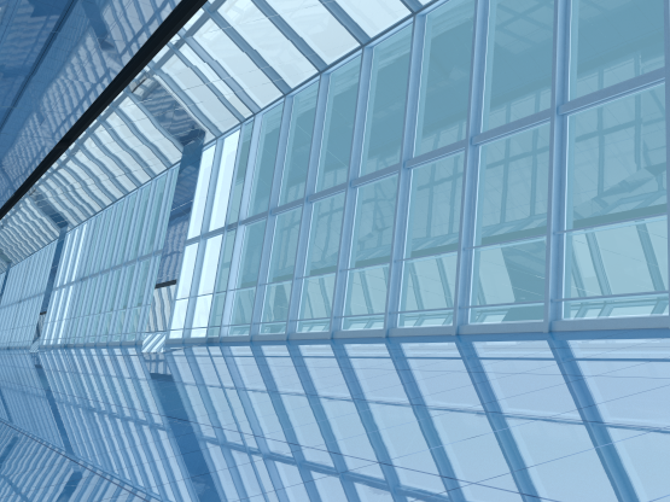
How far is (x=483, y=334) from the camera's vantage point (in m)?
12.3

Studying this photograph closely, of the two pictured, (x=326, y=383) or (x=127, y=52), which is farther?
(x=127, y=52)

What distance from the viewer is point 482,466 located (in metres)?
5.05

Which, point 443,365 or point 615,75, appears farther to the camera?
point 615,75

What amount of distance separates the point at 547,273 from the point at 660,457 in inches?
268

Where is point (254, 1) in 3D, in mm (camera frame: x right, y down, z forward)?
(-866, -2504, 10507)

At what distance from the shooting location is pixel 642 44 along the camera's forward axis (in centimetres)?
4569

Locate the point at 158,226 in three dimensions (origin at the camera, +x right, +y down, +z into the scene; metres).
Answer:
(-4.90, -0.76, 30.06)

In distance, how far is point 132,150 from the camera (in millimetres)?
21468

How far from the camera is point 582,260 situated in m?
41.3

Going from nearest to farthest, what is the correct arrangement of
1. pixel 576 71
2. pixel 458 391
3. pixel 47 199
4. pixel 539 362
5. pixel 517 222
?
pixel 458 391
pixel 539 362
pixel 47 199
pixel 517 222
pixel 576 71

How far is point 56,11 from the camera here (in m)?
10.0

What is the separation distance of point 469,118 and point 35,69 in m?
5.40

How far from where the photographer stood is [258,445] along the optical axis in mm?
6960

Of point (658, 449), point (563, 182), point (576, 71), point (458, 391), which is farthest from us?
point (576, 71)

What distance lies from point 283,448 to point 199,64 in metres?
7.72

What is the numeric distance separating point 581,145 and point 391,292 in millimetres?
29474

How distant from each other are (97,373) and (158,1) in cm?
1014

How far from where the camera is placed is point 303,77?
19.0 meters

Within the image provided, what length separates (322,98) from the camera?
19133 mm

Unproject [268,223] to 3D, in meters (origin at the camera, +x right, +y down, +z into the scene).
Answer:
(-1.28, -0.55, 20.70)

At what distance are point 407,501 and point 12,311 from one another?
5626 cm

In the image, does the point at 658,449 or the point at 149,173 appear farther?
the point at 149,173
